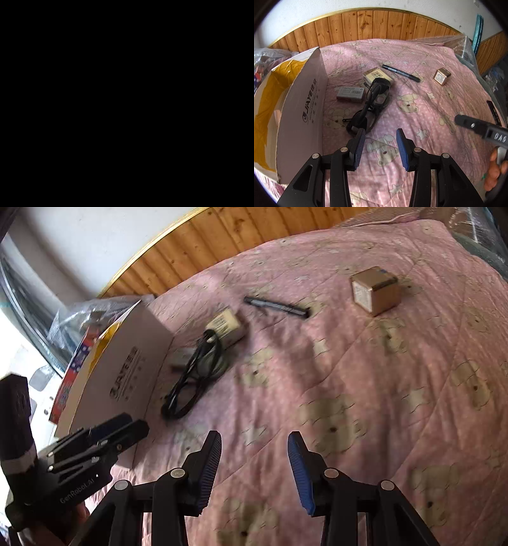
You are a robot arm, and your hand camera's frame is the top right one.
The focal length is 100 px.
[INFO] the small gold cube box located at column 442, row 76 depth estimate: 28 cm
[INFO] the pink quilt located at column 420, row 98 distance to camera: 24 cm
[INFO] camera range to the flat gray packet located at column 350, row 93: 23 cm
